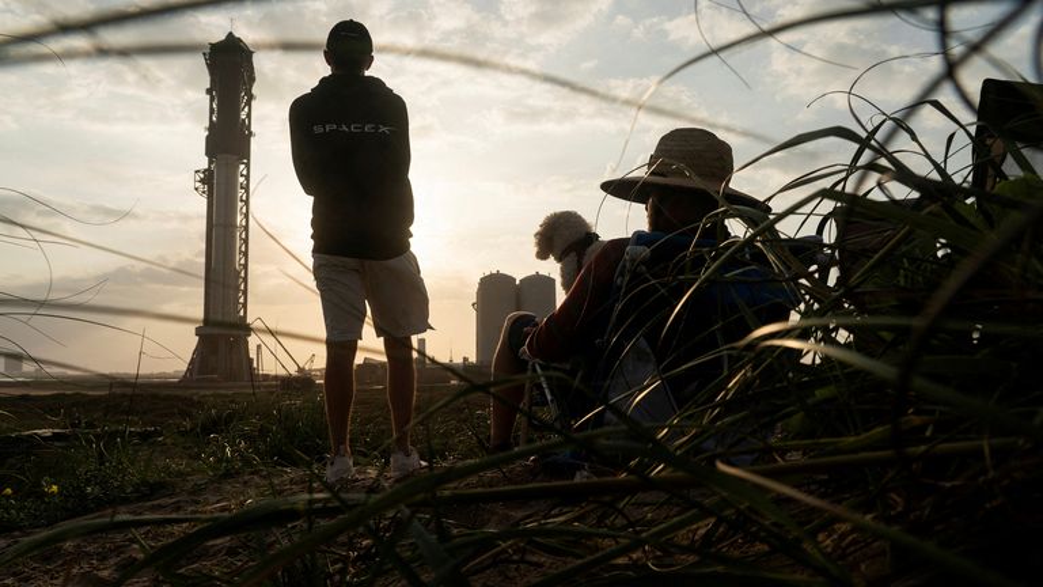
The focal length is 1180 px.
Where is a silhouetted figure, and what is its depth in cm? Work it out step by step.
Location: (359, 233)
Endpoints: (342, 21), (395, 473)
Size in pixels = sqrt((395 - 342)**2 + (473 - 21)**2) = 455 px
Physical size ~ 165.7 cm
Depth = focal length * physical size / size in pixels = 1180 * 165.7 / 455 = 429.7 cm
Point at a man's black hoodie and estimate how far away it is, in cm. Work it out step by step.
Location: (355, 166)
Endpoints: (338, 74), (370, 258)
Size in pixels = sqrt((370 - 338)**2 + (258 - 74)**2) = 187 px
Physical size ~ 68.2 cm
Depth = focal length * physical size / size in pixels = 1180 * 68.2 / 187 = 430.4 cm
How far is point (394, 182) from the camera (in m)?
4.359
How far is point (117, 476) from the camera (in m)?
4.103
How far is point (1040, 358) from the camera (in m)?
1.917
